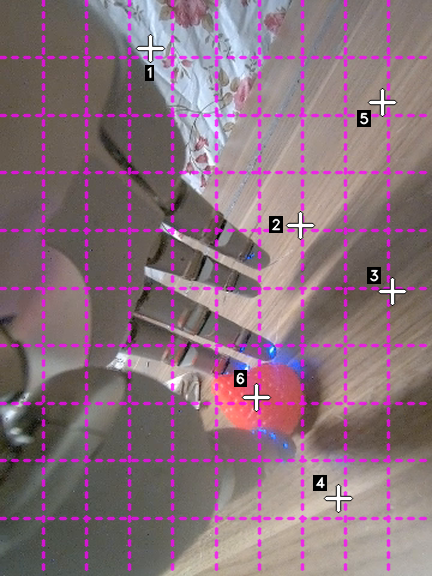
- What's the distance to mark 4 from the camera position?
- 0.107 m
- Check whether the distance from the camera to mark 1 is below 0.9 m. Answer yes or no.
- yes
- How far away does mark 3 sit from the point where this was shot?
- 0.125 m
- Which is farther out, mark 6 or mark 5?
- mark 5
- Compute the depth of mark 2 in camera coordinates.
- 0.214 m
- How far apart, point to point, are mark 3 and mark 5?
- 0.131 m
